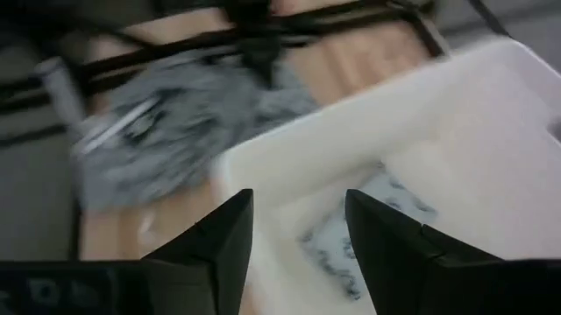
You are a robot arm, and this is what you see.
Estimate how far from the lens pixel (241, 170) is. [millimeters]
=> 315
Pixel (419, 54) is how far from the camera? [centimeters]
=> 59.3
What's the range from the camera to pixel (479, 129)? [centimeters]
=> 42.1
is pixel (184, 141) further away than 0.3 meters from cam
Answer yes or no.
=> yes
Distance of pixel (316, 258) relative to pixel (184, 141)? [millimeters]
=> 280
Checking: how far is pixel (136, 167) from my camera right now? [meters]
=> 0.447
